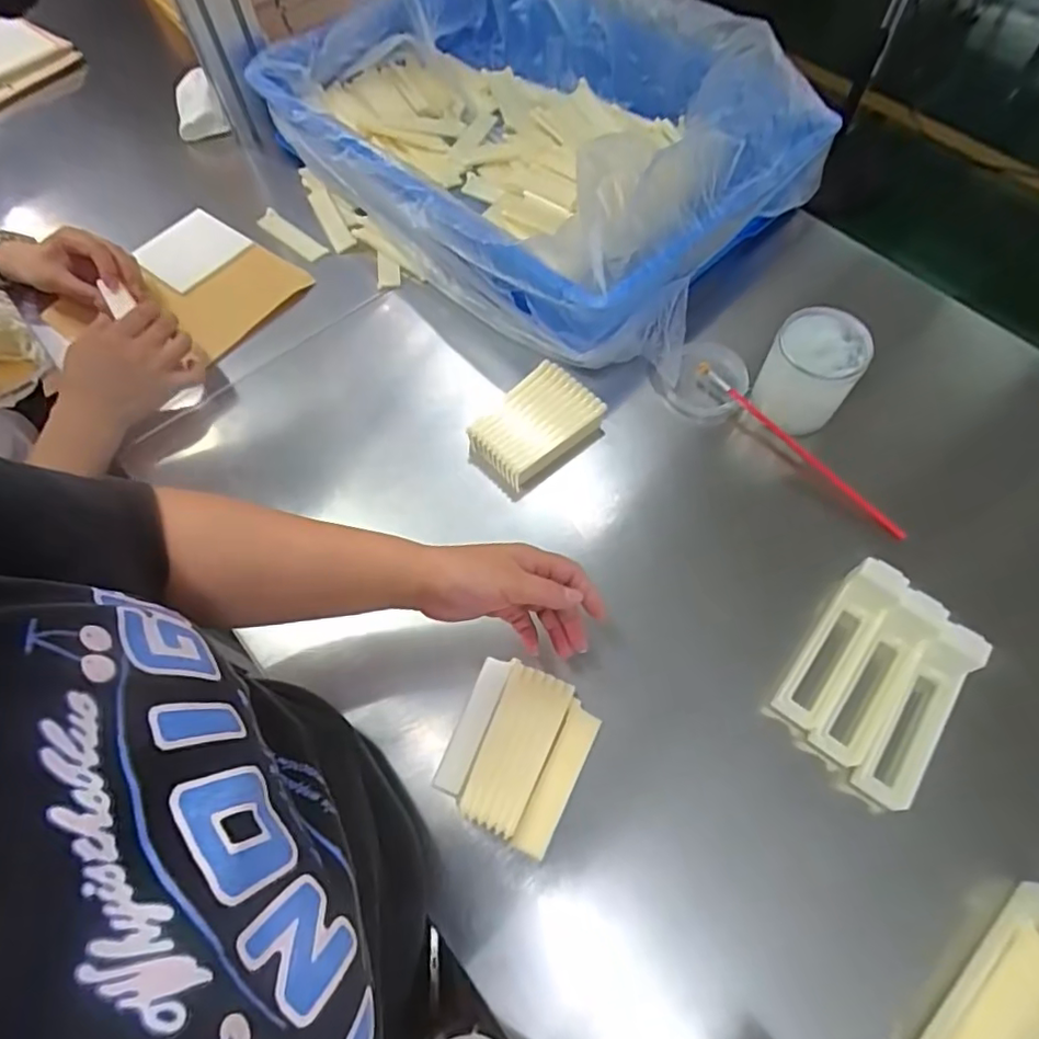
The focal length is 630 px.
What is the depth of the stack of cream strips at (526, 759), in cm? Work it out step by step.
Edge pixels: (552, 675), (483, 829)
Actual size ≈ 12.9 cm
Size in pixels = √((552 - 483)² + (829 - 675)²) = 169 px
Depth = focal length · actual size / size in pixels = 630 · 12.9 / 169 = 48.1 cm
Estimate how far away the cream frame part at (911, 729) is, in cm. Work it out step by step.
Edge pixels: (967, 628), (873, 802)
Actual size ≈ 15.1 cm
Size in pixels = √((967 - 873)² + (802 - 628)²) = 198 px
Depth = focal length · actual size / size in pixels = 630 · 15.1 / 198 = 48.0 cm
